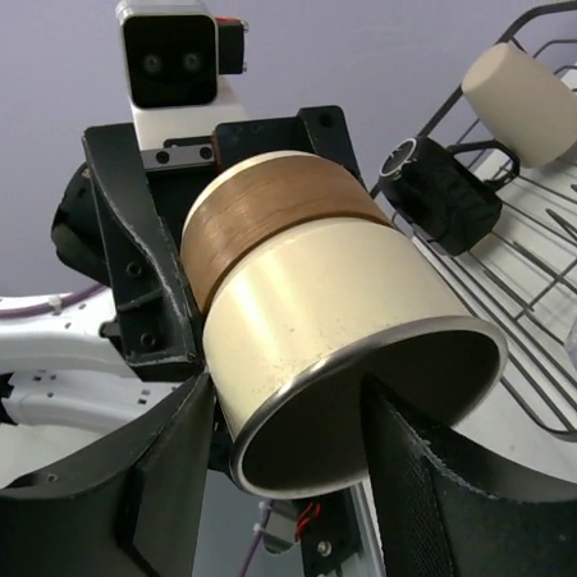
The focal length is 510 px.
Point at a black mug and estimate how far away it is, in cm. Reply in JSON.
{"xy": [430, 188], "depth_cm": 47.8}
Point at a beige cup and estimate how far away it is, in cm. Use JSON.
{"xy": [527, 108], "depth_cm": 45.3}
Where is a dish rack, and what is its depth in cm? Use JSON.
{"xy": [573, 242], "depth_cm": 43.8}
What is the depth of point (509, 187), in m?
0.549
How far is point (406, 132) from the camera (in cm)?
64.9
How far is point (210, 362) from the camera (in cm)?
13.6
